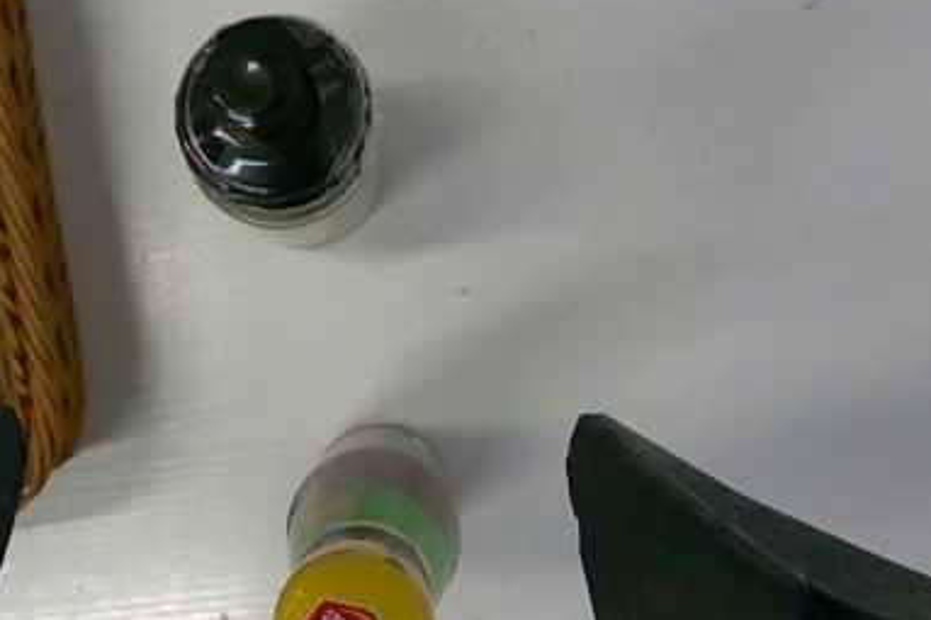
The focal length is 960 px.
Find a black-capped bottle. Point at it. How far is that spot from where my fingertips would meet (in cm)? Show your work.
Where the fingertips would meet: at (291, 434), depth ≈ 14.9 cm
Black-capped bottle: at (273, 122), depth ≈ 25.4 cm
Forward = object depth - fingertip depth = 25.4 - 14.9 = 10.5 cm
Right of the fingertips ≈ -0.9 cm
Down from the fingertips ≈ -7.0 cm
Distance = sqrt(forward^2 + right^2 + down^2) = sqrt(10.5^2 + (-0.9)^2 + (-7.0)^2) = 12.7 cm
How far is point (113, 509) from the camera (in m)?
0.39
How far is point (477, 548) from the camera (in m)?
0.37
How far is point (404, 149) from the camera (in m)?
0.38
